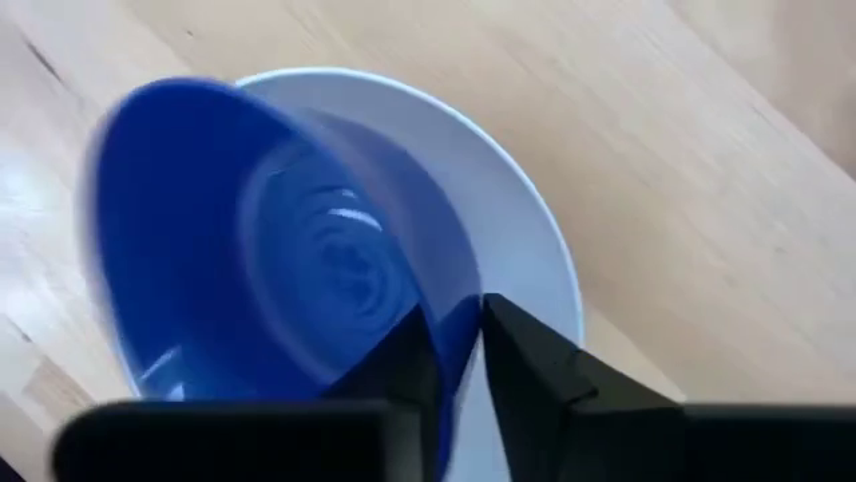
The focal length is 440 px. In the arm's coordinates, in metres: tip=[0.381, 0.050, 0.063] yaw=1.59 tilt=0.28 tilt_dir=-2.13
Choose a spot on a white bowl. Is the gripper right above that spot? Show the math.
White bowl: at (537, 255)
Spot straight below the gripper: (494, 250)
Offset right in the picture ~ 0.017 m
Offset up in the picture ~ -0.001 m
Picture right, in the arm's axes = (cos(yaw), sin(yaw)) = (cos(1.59), sin(1.59)) = (-0.019, 1.000)
Picture up, in the arm's axes = (-sin(yaw), cos(yaw)) = (-1.000, -0.019)
Move = offset right * picture right + offset up * picture up = 0.017 * (-0.019, 1.000) + (-0.001) * (-1.000, -0.019) = (0.001, 0.017) m
New position = tip + move = (0.381, 0.050) + (0.001, 0.017) = (0.382, 0.067) m
Distance to move = sqrt(0.001**2 + 0.017**2) = 0.017 m
Lined up (within 0.02 m)? 0.017 < 0.02, so yes
